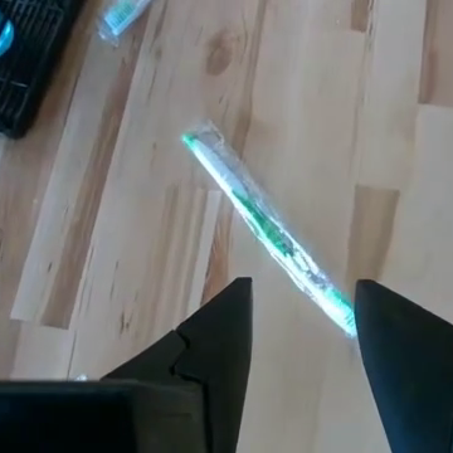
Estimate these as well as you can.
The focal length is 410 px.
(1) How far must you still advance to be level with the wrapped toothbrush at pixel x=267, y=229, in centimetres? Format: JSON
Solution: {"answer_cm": 16.4}
